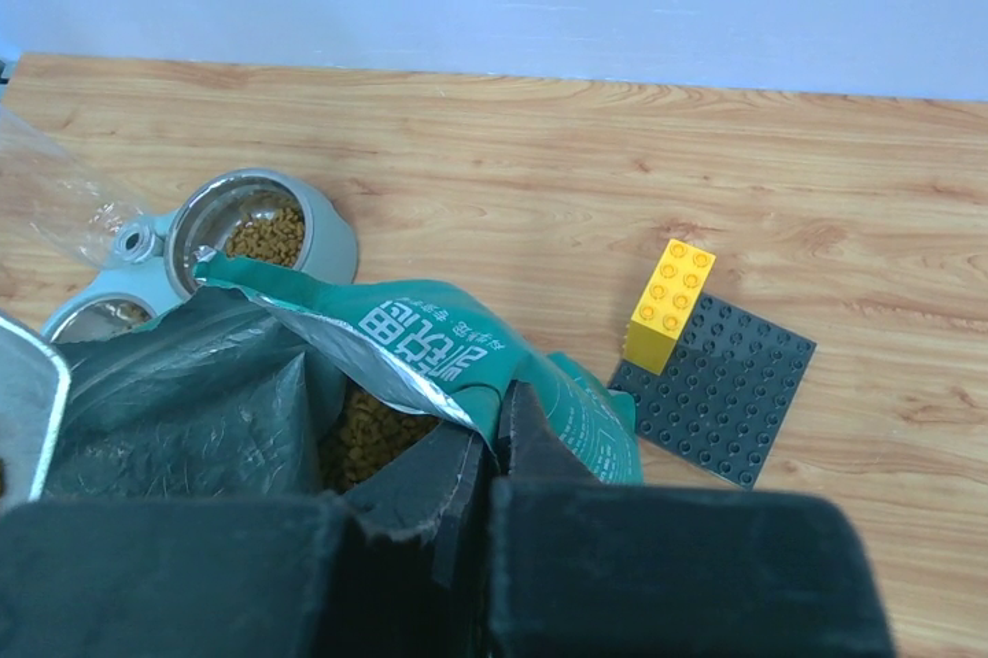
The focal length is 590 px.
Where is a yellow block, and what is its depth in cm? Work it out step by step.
Location: (674, 288)
Opposite edges: (642, 294), (688, 316)
Size in the image = √((688 − 642)² + (316 − 294)²) = 51 px
Physical size ≈ 3.2 cm
Distance = focal length × physical size ÷ size in the image = 590 × 3.2 ÷ 51 = 37.0 cm
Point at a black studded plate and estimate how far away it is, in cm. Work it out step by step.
Location: (714, 403)
Opposite edges: (673, 452), (739, 309)
Size in the image = √((739 − 673)² + (452 − 309)²) = 157 px
Physical size ≈ 12.7 cm
Distance = focal length × physical size ÷ size in the image = 590 × 12.7 ÷ 157 = 47.7 cm
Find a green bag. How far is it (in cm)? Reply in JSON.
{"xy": [412, 336], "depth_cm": 13.3}
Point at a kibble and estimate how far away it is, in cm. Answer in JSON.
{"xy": [266, 240], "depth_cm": 52.4}
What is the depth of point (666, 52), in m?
0.51
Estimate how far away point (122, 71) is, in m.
0.64
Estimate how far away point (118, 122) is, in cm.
61.9
